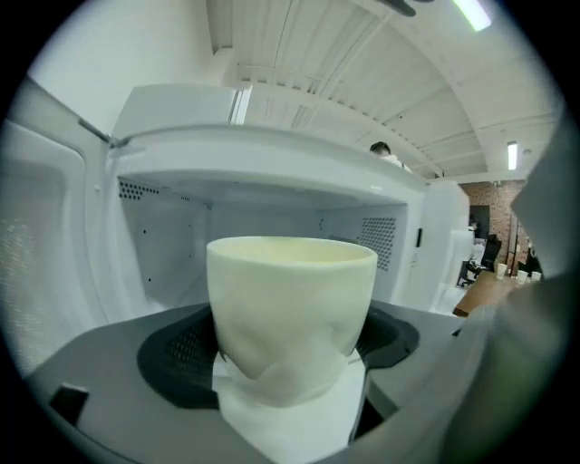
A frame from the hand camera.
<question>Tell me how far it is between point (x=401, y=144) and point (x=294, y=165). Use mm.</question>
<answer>Approximately 3592mm.</answer>
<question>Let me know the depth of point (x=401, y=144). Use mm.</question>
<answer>Estimated at 2141mm.</answer>
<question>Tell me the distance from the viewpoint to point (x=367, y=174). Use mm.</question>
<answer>It's about 102mm away.</answer>
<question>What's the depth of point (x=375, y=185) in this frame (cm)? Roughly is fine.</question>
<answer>Roughly 11cm from the viewpoint.</answer>
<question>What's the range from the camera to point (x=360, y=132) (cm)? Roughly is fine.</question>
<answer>Approximately 235cm.</answer>
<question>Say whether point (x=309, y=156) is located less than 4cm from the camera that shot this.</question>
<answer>no</answer>
